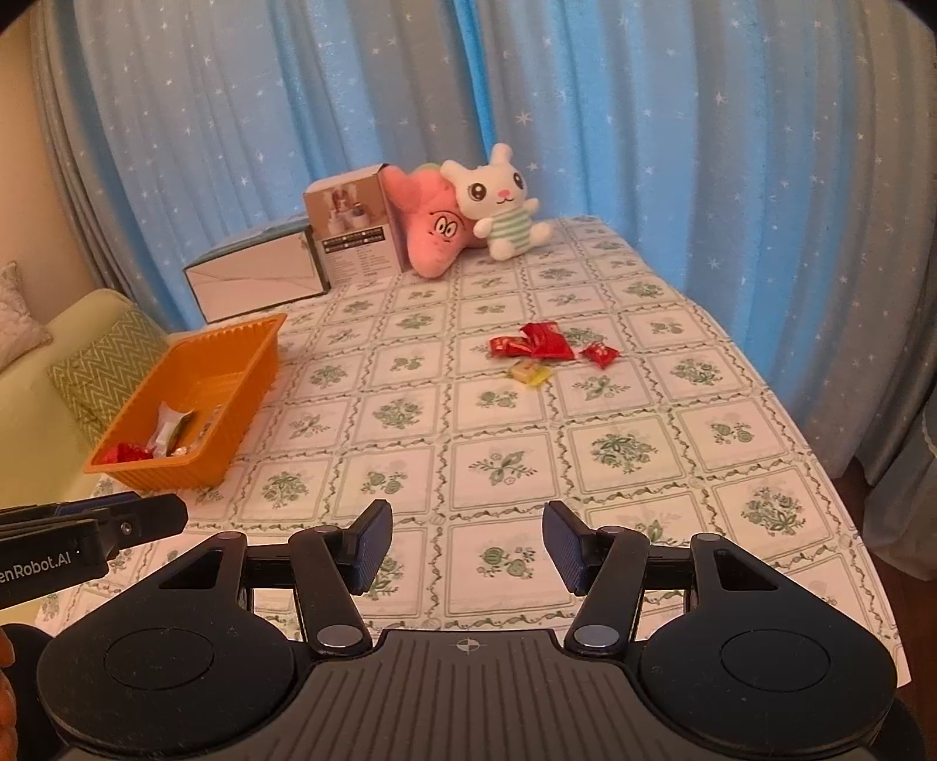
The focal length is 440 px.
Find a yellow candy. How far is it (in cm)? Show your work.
Position in the image: (530, 373)
Edges: (512, 365), (547, 380)
Span in the image = √((547 - 512)² + (380 - 365)²) = 38 px
Real span ≈ 3.8 cm
Distance from the camera = focal length · real span / span in the image = 440 · 3.8 / 38 = 44.0 cm
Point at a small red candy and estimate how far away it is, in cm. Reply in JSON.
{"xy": [598, 354], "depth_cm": 42.7}
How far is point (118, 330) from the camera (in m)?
1.07
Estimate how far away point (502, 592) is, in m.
0.27
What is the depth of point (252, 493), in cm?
38.3
